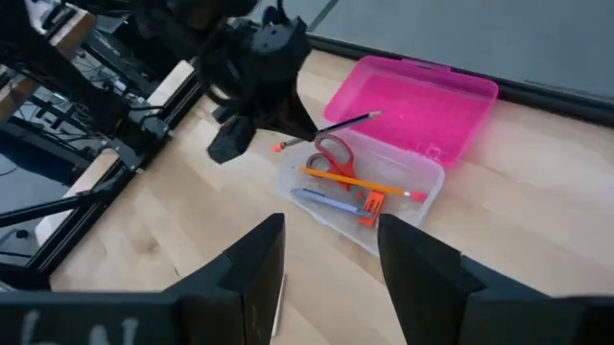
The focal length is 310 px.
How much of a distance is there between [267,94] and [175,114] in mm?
490

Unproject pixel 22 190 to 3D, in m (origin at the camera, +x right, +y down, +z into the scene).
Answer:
(-2.285, 0.149, 2.470)

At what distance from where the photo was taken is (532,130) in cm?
36.8

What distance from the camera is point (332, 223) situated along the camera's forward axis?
42.6 centimetres

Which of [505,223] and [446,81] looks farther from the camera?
[446,81]

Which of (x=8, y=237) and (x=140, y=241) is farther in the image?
(x=8, y=237)

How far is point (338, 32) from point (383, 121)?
1.619 metres

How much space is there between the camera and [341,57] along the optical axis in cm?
58.2

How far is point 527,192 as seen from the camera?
0.341 metres

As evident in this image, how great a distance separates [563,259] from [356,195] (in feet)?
0.755

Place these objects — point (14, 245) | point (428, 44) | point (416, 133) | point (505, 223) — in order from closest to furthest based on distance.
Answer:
point (505, 223)
point (416, 133)
point (428, 44)
point (14, 245)

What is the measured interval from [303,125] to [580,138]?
1.026ft

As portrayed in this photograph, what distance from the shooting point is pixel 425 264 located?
0.071 meters

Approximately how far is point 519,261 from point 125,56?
232.5 centimetres

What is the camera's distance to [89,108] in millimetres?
560

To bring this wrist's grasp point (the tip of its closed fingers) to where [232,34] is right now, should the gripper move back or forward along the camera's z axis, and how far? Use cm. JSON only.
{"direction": "forward", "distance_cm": 17.7}

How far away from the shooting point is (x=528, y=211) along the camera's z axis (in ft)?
1.090

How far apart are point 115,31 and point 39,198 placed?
151.8cm

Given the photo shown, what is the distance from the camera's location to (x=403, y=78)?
0.486 meters

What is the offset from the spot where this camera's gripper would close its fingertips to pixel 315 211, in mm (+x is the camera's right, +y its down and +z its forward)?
(5, 39, 341)

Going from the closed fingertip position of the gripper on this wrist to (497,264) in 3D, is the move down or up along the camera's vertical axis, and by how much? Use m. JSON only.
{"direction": "down", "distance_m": 0.079}

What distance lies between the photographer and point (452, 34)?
4.863 feet

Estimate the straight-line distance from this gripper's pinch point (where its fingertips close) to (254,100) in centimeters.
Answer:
21.8

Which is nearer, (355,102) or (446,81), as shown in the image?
(446,81)

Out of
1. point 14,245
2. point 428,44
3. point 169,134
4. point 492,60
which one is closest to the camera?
point 169,134

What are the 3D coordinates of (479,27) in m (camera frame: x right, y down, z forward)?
(0.820, -0.679, 1.431)

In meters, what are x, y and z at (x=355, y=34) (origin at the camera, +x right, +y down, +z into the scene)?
(0.299, -0.810, 1.799)
